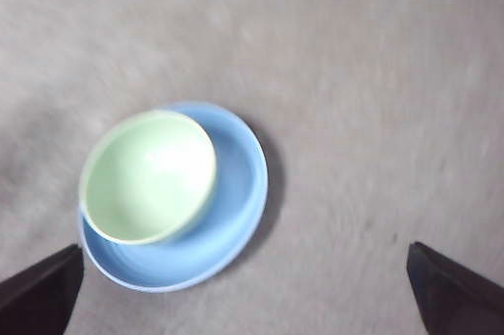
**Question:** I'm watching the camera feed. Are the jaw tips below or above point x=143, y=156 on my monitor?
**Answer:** below

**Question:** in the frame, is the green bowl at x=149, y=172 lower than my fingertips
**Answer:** no

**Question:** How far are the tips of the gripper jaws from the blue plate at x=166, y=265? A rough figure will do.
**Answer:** around 328 mm

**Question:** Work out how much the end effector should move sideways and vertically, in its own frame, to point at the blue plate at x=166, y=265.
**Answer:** 77 mm left, 188 mm down

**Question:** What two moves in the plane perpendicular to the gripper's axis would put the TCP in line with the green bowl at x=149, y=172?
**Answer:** 104 mm left, 122 mm down

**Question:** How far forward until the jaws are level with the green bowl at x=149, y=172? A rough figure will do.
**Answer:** around 333 mm

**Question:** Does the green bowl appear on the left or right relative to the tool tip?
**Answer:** left

